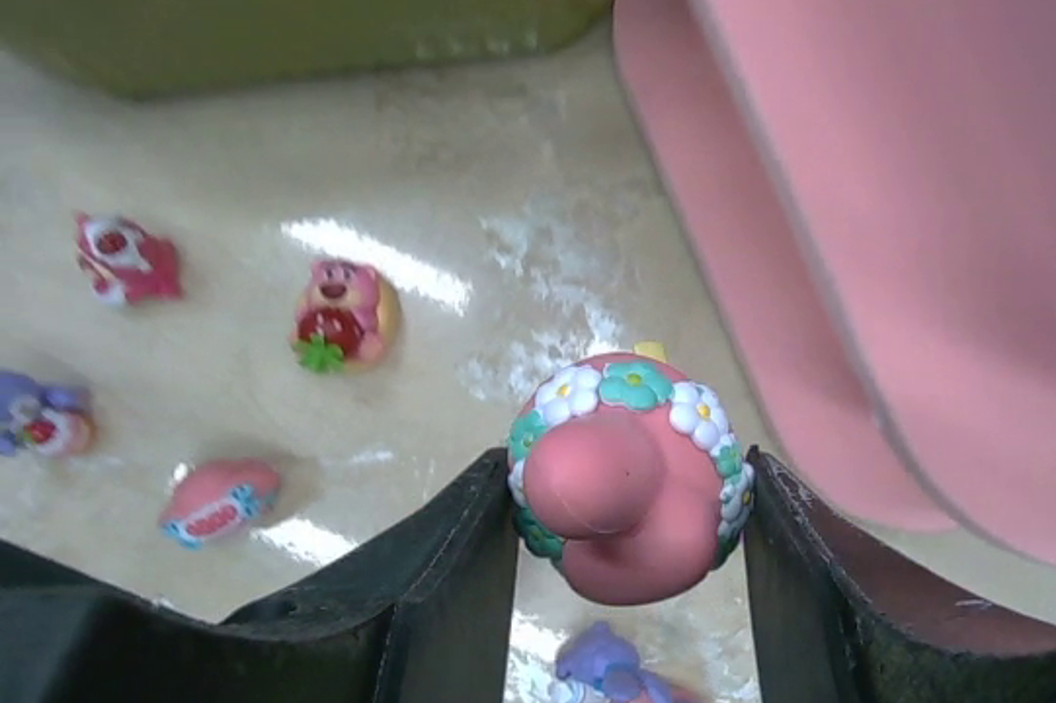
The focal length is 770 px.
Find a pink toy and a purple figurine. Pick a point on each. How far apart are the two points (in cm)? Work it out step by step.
Pink toy: pixel (219, 498), depth ≈ 37.4 cm
Purple figurine: pixel (45, 420), depth ≈ 39.8 cm
Difference across the image ≈ 11.2 cm
Depth difference = 39.8 − 37.4 = 2.4 cm
Straight-line distance = √(difference across the image² + depth difference²) = √(11.2² + 2.4²) = 11.5 cm
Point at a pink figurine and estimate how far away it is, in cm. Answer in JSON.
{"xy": [131, 264], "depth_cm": 38.7}
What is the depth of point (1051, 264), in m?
0.271
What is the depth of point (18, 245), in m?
0.431
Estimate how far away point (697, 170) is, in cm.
43.8
